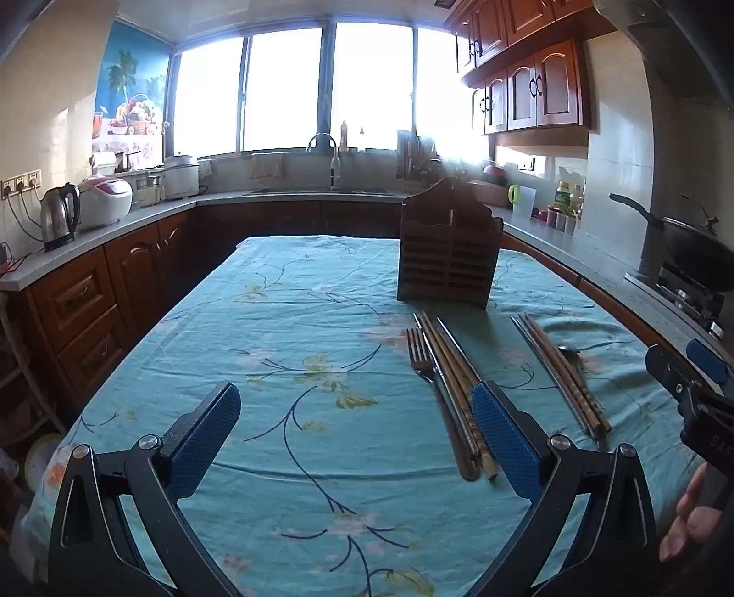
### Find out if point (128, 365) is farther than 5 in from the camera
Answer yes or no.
yes

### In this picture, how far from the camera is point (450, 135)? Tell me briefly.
70.6 in or so.

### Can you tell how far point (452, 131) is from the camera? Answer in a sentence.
Its depth is about 70.2 in.

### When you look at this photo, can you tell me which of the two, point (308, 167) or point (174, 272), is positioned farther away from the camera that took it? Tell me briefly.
Point (308, 167), by depth.

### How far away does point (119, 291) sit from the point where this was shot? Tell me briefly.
Looks like 31.6 in.

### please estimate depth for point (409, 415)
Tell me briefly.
Estimated at 8.6 in.

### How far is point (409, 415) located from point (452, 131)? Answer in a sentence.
I'd say 86.7 in.

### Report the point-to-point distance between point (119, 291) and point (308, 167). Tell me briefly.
About 55.1 in, straight-line.

